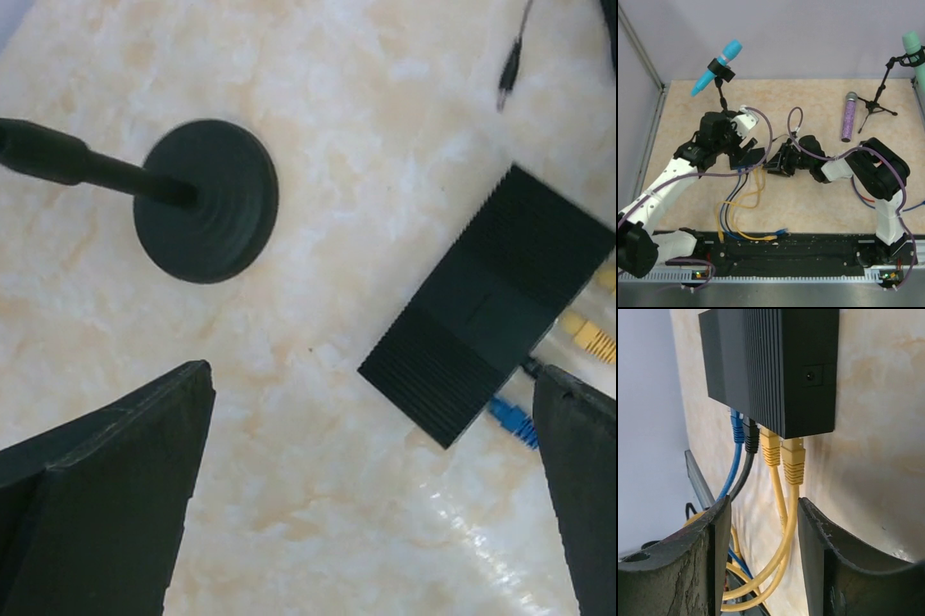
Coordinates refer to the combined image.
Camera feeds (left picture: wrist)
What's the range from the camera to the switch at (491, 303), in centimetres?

The switch at (491, 303) sits about 28.2 cm away.

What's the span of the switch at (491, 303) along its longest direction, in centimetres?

close to 13.7 cm

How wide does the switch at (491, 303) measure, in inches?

I'd estimate 2.5 in.

